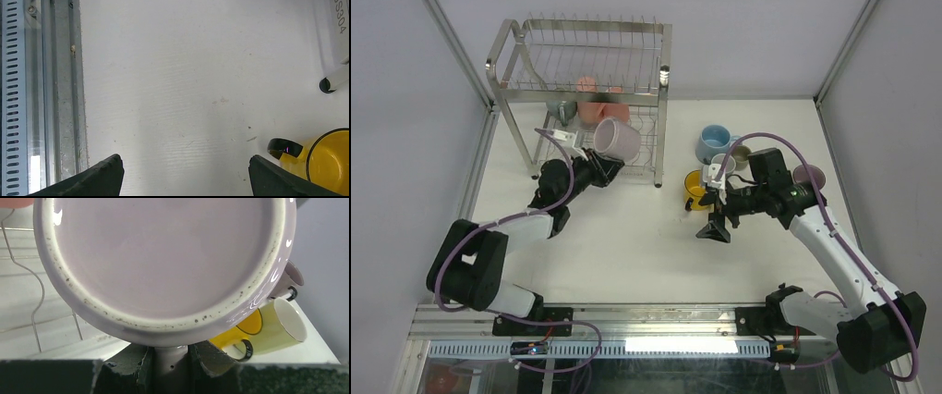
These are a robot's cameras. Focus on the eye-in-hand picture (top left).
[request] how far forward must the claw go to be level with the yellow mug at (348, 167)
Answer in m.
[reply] The yellow mug at (348, 167) is 0.073 meters ahead.
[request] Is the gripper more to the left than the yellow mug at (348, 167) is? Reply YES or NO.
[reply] YES
